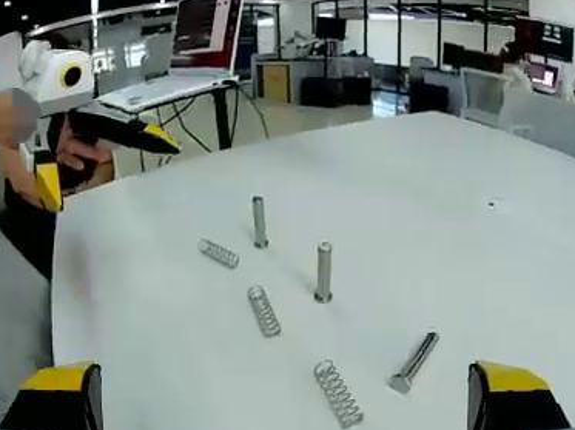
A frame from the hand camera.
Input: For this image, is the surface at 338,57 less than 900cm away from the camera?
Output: yes
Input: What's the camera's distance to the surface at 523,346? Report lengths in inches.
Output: 8.6in or so.
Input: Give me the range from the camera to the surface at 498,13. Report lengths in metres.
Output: Roughly 3.459m.
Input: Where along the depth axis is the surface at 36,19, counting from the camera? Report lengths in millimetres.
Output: 3590mm or so.
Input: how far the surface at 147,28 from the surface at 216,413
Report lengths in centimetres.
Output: About 582.1cm apart.
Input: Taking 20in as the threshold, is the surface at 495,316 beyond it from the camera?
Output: no
